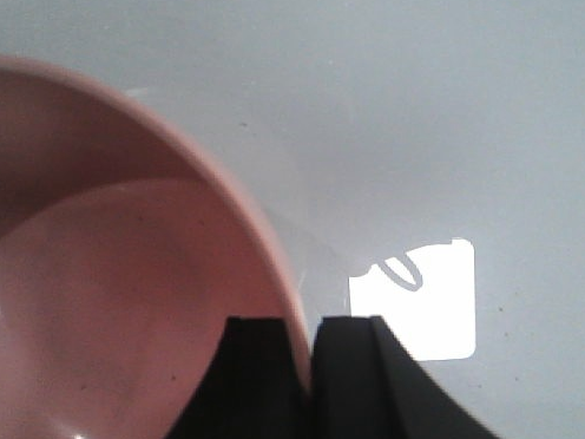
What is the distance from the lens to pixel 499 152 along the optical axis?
194mm

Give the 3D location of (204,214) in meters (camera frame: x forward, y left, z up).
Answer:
(0.175, 0.026, 0.002)

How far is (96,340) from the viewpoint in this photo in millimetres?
176

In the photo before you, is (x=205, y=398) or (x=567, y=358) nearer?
(x=205, y=398)

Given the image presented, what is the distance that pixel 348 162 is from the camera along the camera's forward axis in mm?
192

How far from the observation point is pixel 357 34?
18.6cm

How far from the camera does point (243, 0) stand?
0.591 feet

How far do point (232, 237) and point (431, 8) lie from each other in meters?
0.097

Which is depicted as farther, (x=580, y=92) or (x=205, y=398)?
(x=580, y=92)

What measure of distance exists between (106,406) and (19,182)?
69 millimetres

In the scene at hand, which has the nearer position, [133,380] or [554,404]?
[133,380]

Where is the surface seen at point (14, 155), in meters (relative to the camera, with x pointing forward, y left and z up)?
(0.156, 0.074, 0.017)

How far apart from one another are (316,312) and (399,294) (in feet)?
0.096

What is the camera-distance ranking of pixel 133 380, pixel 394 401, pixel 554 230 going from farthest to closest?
pixel 554 230, pixel 133 380, pixel 394 401

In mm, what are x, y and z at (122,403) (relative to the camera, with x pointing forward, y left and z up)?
(172, 50, -53)

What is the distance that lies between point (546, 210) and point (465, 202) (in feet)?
0.090

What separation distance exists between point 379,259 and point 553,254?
0.194 feet

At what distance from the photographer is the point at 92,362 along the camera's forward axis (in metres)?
0.175

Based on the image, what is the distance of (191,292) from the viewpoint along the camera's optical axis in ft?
0.577

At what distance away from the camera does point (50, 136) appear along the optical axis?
0.508 feet

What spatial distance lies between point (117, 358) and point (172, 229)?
0.041 metres

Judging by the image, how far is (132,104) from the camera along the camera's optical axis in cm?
17.9

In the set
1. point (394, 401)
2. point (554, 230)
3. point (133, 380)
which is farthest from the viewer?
point (554, 230)
